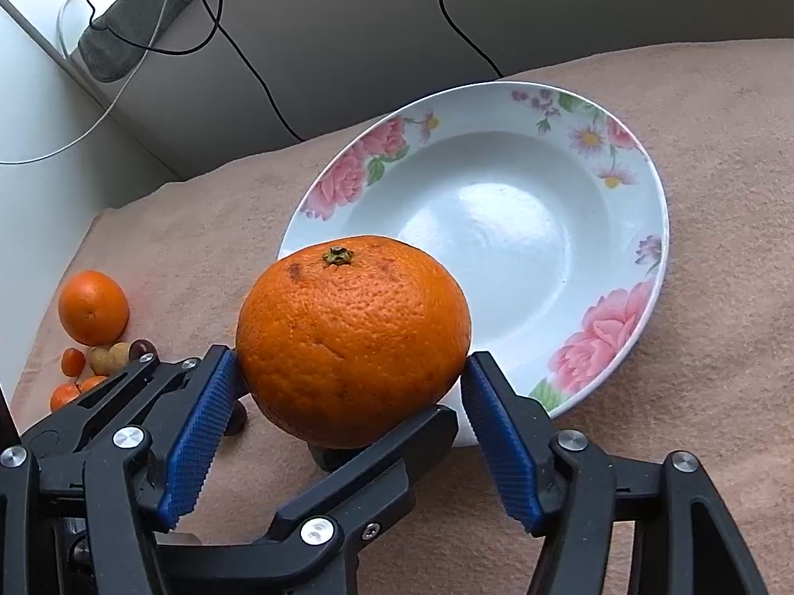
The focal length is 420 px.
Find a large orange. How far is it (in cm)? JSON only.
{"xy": [356, 329], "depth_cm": 9.9}
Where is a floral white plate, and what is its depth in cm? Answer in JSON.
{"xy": [522, 185], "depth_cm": 19.0}
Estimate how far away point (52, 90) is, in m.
0.454
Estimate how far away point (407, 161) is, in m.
0.225
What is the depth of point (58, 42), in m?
0.445
